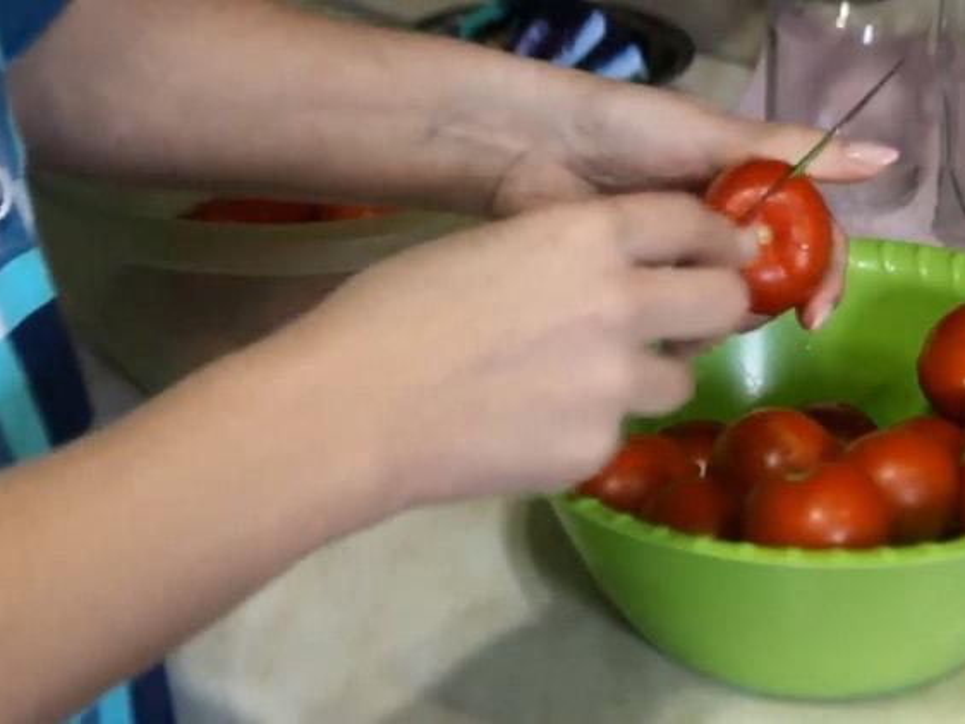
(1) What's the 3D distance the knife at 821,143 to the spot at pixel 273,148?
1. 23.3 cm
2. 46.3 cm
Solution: 1
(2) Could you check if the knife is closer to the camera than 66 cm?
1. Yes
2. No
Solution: 2
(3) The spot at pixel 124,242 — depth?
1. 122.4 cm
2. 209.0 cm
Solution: 1
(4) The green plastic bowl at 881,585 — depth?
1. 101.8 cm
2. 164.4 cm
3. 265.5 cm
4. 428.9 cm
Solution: 1
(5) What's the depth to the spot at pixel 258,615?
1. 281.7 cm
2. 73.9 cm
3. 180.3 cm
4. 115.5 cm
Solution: 4
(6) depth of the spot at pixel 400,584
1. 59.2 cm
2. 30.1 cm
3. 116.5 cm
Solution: 3
